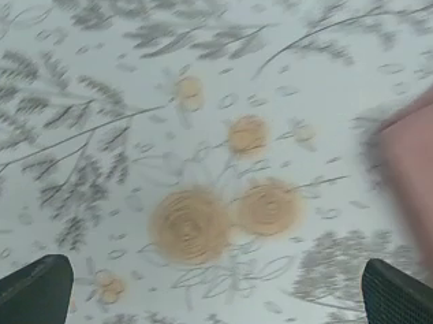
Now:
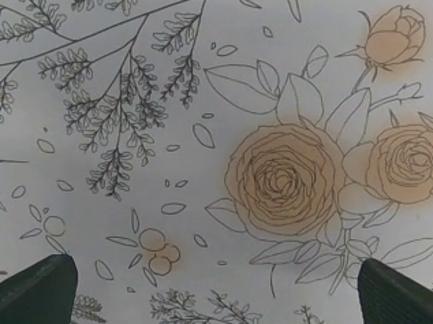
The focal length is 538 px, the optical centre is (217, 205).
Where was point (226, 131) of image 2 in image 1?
[148, 199]
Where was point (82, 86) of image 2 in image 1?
[51, 177]
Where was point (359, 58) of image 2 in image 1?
[228, 147]
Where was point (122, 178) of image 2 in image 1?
[80, 236]
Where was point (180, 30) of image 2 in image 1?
[115, 138]
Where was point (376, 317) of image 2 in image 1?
on the gripper
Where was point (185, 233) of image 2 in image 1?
[125, 270]
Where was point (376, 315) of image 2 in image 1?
on the gripper
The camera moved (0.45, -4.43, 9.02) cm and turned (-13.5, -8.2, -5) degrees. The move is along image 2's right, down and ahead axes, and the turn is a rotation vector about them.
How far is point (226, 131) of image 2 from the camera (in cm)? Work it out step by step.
Match in image 1: (148, 199)
Lens distortion: small
With the camera's turn undone = (148, 199) rotated by (13.5, 8.2, 5) degrees = (231, 67)
Disparity in y = 67 - 131 = -64 px
Pixels from centre = 67 - 205 = -138 px
Depth = (focal length * move down - pixels from centre * move ahead) / disparity = (538 * (-4.43) - (-138) * 9.02) / (-64) = (-2383.34 - (-1244.76)) / (-64) = -1138.58 / (-64) = 17.8 cm
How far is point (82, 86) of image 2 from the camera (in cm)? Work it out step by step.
Match in image 1: (51, 177)
Lens distortion: small
With the camera's turn undone = (51, 177) rotated by (13.5, 8.2, 5) degrees = (136, 38)
Disparity in x = 136 - 82 = 54 px
Pixels from centre = 136 - 217 = -81 px
Depth = (focal length * move right - pixels from centre * move ahead) / disparity = (538 * 0.45 - (-81) * 9.02) / 54 = (242.1 - (-730.62)) / 54 = 972.72 / 54 = 18.0 cm
